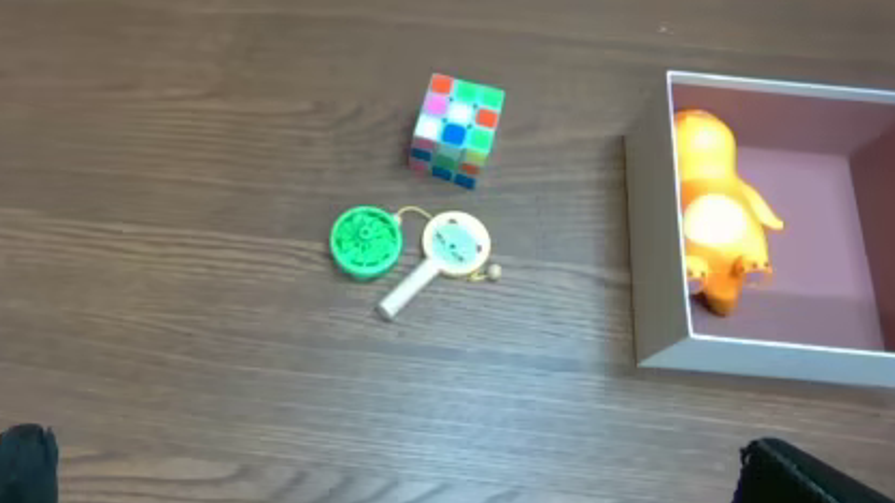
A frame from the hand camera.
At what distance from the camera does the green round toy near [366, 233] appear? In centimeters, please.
51 cm, roughly.
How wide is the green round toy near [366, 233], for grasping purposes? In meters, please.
Maybe 0.05 m.
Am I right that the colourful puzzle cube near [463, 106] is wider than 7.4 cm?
No
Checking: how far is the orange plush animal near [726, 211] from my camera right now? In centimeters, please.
Somewhere near 47 cm.
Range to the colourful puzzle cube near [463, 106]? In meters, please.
Its depth is about 0.51 m.
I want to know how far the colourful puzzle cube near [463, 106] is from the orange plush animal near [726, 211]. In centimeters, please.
Approximately 19 cm.
